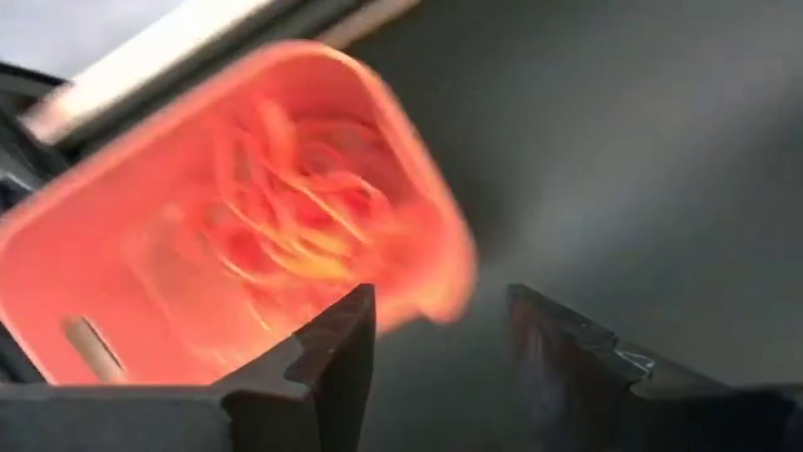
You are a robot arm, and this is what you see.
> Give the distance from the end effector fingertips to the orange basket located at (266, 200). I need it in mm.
Approximately 101 millimetres.
